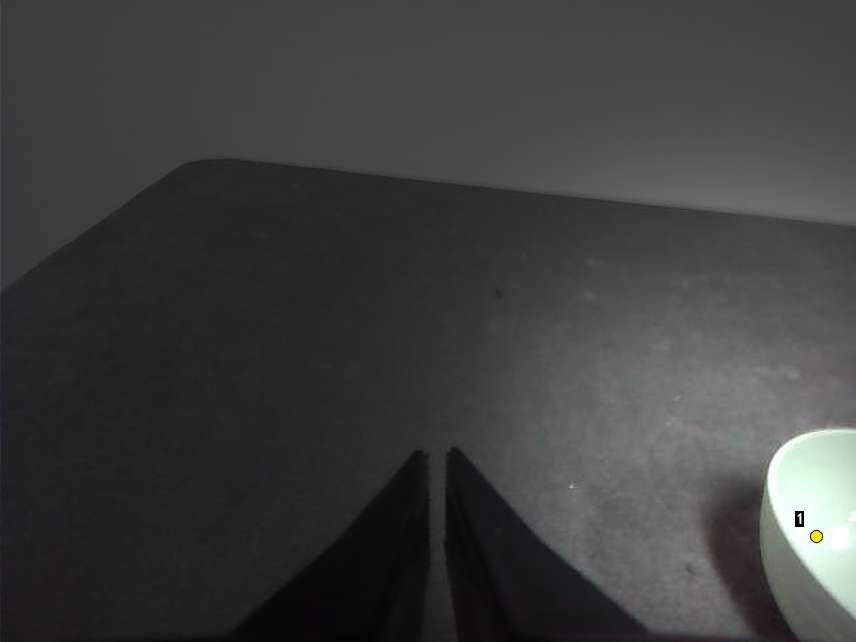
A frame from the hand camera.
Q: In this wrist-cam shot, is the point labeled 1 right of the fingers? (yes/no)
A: yes
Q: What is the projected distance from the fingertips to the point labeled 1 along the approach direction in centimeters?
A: about 12.5 centimeters
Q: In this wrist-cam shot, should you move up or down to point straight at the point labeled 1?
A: down
